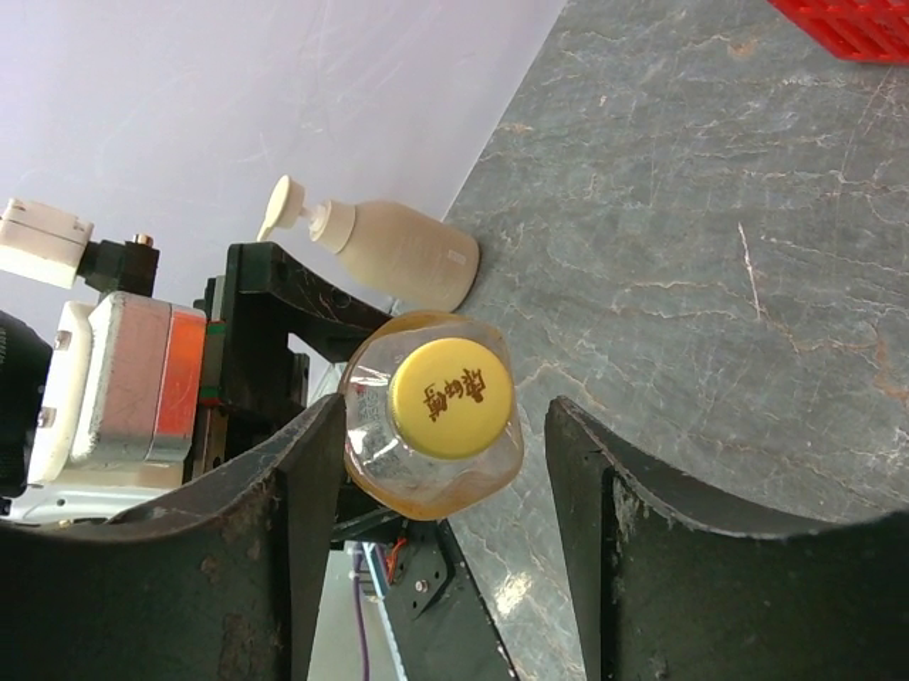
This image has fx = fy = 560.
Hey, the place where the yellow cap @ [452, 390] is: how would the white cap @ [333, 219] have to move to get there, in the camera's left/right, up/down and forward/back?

10.5 centimetres right, 12.1 centimetres down, 35.8 centimetres back

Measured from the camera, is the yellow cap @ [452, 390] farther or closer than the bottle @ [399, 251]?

Closer

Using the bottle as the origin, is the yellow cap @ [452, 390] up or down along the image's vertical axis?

Down

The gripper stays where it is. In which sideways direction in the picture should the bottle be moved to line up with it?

Right

